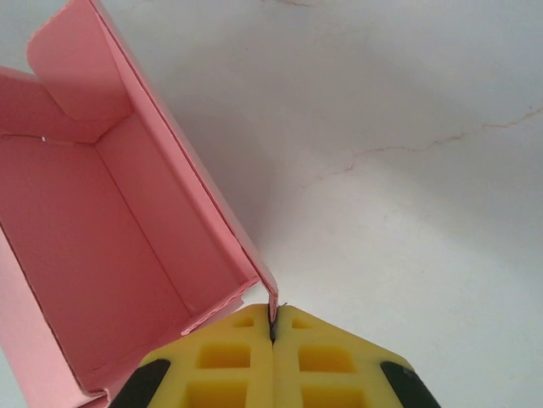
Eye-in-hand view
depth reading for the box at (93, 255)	16.3 centimetres.
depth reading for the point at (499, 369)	18.6 centimetres.
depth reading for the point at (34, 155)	17.1 centimetres.
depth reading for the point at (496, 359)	18.7 centimetres.
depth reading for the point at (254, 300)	21.5 centimetres.
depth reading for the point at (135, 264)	18.7 centimetres.
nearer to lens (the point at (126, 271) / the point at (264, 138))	The point at (126, 271).
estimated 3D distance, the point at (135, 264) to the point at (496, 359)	21.1 centimetres.
